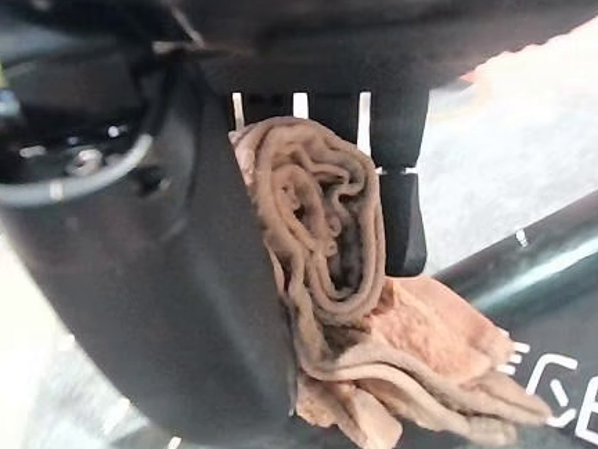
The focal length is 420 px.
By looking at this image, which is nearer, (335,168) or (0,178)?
(0,178)

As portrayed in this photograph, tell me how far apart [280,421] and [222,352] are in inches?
1.09

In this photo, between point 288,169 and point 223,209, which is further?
point 288,169

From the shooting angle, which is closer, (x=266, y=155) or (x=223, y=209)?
(x=223, y=209)

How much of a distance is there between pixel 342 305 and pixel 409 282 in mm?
30

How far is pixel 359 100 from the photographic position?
0.11 metres

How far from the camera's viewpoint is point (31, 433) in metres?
0.23

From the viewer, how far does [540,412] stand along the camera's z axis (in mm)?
112

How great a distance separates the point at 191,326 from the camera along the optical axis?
6.6 cm

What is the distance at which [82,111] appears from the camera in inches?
2.17

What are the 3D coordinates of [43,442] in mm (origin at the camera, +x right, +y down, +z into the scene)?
(-130, 111, 215)

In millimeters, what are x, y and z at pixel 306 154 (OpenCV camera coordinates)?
(2, -16, 94)

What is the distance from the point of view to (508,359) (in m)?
0.12

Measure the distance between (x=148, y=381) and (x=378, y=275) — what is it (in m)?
0.05

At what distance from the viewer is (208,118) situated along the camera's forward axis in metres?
0.06

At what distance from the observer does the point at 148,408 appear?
0.257ft

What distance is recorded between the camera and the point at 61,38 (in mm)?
51

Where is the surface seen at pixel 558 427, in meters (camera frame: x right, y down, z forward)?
(0.066, 0.051, 0.109)

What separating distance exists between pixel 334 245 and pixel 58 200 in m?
0.06
